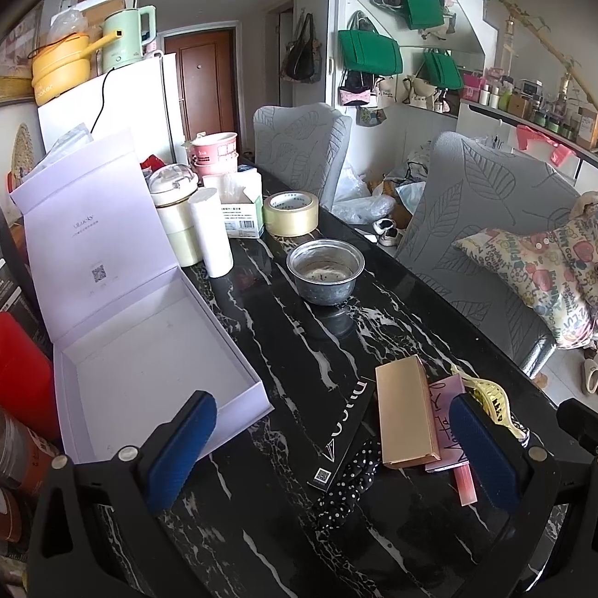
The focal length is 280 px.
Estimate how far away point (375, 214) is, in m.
1.79
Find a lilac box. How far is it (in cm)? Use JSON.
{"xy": [138, 339], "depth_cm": 31.8}
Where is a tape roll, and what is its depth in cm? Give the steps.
Location: (291, 212)
Endpoints: (263, 214), (318, 214)
Apparent span = 318 - 263 = 55 px
Real span: about 9.8 cm
Depth = focal length * real span / apparent span = 280 * 9.8 / 55 = 49.9 cm
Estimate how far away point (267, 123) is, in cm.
71.7
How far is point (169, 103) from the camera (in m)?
0.64
